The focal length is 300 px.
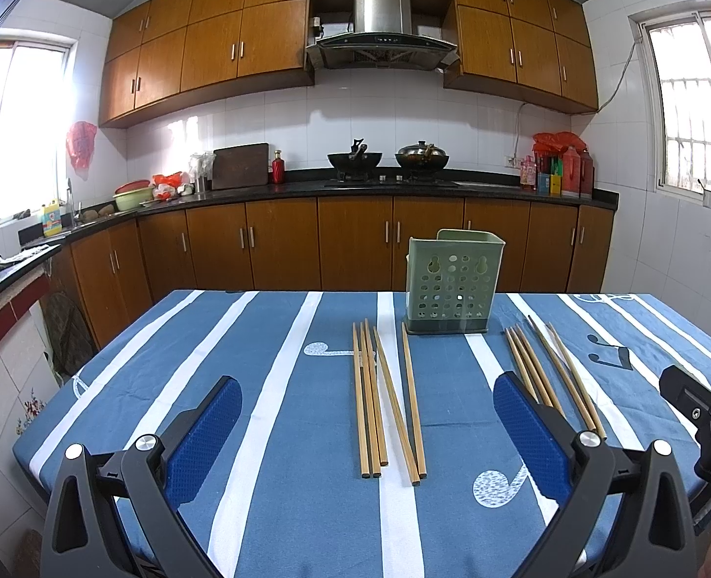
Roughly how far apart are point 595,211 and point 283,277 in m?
1.96

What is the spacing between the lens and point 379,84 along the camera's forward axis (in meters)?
1.70

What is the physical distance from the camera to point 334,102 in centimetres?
175.2

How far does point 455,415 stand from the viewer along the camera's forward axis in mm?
283

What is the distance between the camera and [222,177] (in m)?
1.86

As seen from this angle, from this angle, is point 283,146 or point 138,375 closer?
point 138,375

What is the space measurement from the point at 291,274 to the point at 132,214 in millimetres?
1075

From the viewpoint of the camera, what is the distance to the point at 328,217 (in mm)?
1493

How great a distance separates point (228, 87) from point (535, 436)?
2.12m

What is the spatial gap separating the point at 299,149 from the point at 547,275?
179.8cm

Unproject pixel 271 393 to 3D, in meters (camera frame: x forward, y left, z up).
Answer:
(0.321, 0.096, -0.118)

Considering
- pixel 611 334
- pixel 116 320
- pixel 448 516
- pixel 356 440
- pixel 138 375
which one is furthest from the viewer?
pixel 116 320

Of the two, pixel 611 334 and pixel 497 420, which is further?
pixel 611 334

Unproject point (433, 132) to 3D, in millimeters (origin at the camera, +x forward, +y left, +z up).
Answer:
(1824, -525, 1066)

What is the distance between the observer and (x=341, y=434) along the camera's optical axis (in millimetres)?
267

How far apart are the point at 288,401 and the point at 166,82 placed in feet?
6.90

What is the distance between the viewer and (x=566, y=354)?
0.35 m

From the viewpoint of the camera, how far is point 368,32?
46.76 inches

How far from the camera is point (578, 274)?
1.60m

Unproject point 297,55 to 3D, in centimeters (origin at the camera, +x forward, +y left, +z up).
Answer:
(132.0, 34.1, 131.2)

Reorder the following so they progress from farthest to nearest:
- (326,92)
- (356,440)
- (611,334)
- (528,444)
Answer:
1. (326,92)
2. (611,334)
3. (356,440)
4. (528,444)

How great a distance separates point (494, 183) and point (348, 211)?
3.922ft

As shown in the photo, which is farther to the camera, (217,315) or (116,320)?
(116,320)
